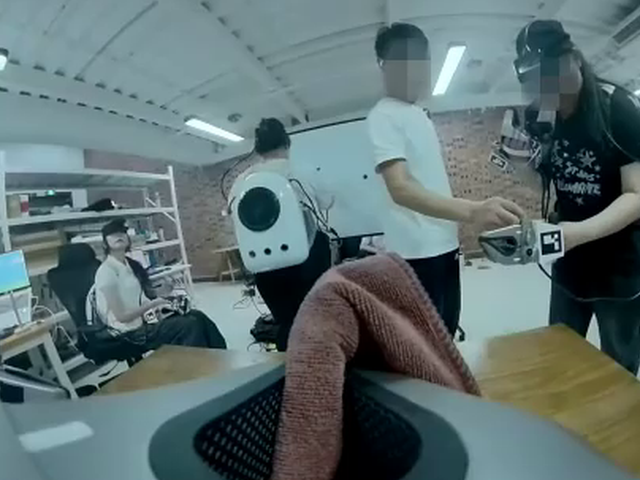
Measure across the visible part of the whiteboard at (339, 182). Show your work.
Actual size ≈ 89.5 cm
Edge pixels: (323, 125), (355, 235)
Apparent size = √((355 − 323)² + (235 − 125)²) = 115 px
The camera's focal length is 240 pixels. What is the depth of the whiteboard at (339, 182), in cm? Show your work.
Distance from the camera = focal length × actual size ÷ apparent size = 240 × 89.5 ÷ 115 = 186.8 cm
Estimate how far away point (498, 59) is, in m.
2.270
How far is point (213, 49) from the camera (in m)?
1.995
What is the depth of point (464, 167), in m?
3.421
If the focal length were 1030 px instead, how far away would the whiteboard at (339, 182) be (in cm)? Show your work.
Distance from the camera = focal length × actual size ÷ apparent size = 1030 × 89.5 ÷ 115 = 801.6 cm
